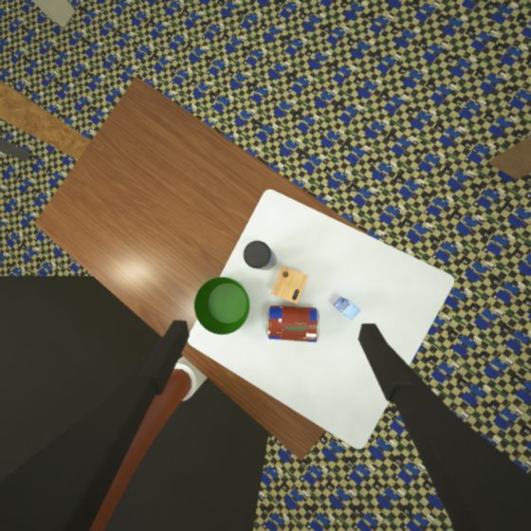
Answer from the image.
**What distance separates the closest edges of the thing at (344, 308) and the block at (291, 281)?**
3.2 inches

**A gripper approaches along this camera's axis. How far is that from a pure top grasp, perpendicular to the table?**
8°

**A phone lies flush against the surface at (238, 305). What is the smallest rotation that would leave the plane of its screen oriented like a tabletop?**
0°

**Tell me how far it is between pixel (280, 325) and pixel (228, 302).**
6.0 inches

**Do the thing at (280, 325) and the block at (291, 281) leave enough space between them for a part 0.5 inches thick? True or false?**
False

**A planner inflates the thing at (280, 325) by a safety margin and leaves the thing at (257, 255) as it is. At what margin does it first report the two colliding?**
3.2 inches

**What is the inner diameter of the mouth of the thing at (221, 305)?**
5.1 inches

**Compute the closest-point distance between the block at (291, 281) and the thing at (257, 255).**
0.8 inches

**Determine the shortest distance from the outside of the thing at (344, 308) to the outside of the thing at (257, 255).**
6.5 inches

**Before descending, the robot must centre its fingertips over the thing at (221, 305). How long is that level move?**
6.3 inches

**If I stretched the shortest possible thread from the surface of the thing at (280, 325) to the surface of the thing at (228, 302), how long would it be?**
1.6 inches

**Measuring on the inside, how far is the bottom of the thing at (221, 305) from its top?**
1.8 inches

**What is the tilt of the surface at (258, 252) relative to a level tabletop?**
0°

